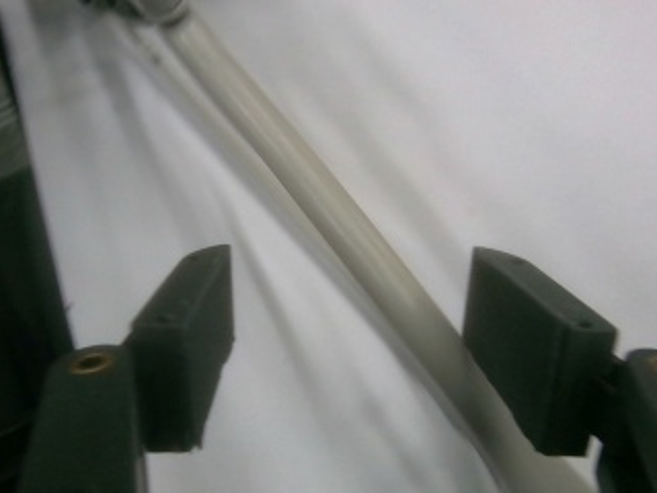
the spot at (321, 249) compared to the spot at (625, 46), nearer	spot at (321, 249)
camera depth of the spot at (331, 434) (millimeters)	178
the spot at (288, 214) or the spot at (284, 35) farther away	spot at (284, 35)
